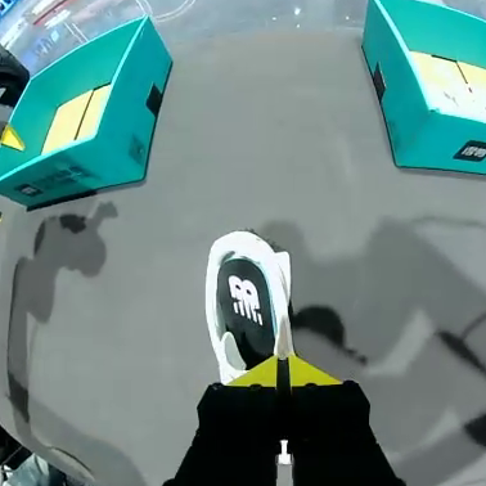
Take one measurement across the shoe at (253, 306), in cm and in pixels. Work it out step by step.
Real span: about 8.6 cm
Edges: (206, 308), (288, 306)
Span in pixels = sqrt((288 - 206)^2 + (308 - 306)^2) = 82 px
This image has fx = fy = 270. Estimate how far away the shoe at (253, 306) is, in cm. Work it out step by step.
Distance = focal length * real span / span in pixels = 270 * 8.6 / 82 = 28.3 cm
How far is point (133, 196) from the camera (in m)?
0.392
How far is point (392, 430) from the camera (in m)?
0.310
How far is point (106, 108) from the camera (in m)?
0.264
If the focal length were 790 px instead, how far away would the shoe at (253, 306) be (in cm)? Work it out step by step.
Distance = focal length * real span / span in pixels = 790 * 8.6 / 82 = 82.9 cm
